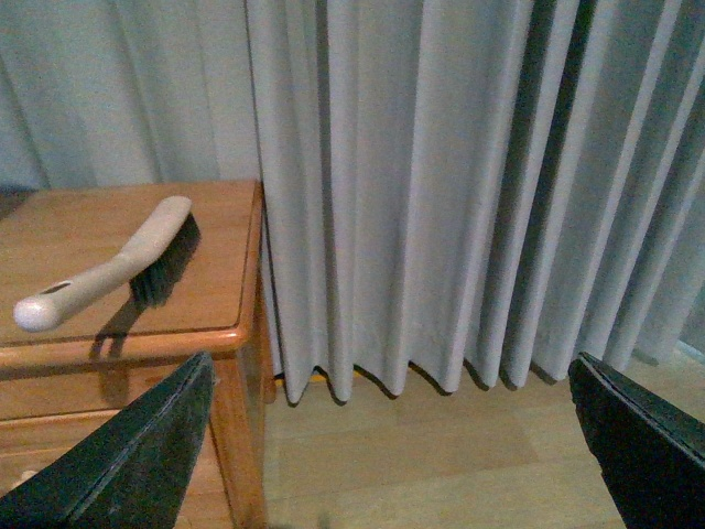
| TCP approach offset of the brush | 29.0 centimeters |
| the brush left/right from fingers | 20.0 centimeters left |
